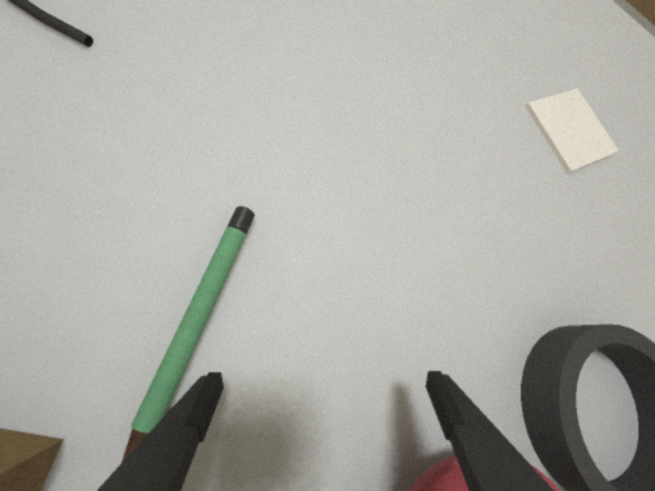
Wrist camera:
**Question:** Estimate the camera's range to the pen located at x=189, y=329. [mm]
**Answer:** Approx. 138 millimeters

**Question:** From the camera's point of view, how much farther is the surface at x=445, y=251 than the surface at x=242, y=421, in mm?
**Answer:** Approx. 52 millimeters

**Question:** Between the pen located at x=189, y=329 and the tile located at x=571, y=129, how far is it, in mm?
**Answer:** Approx. 311 millimeters

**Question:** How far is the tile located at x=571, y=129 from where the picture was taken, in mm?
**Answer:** Approx. 250 millimeters

